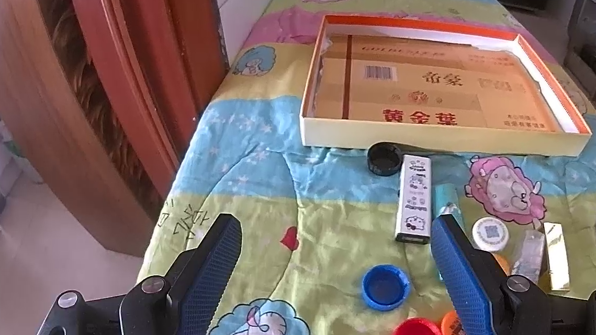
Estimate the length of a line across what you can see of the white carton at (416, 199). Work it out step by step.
Real span ≈ 2.5 cm
Opposite edges: (399, 198), (431, 200)
Apparent span = √((431 - 399)² + (200 - 198)²) = 32 px
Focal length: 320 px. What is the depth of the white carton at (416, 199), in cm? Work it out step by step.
Depth = focal length × real span / apparent span = 320 × 2.5 / 32 = 25.0 cm
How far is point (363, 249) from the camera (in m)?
0.22
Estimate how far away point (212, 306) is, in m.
0.08
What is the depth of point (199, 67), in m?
0.33
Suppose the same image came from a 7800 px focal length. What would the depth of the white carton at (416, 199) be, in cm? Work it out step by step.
Depth = focal length × real span / apparent span = 7800 × 2.5 / 32 = 609.4 cm
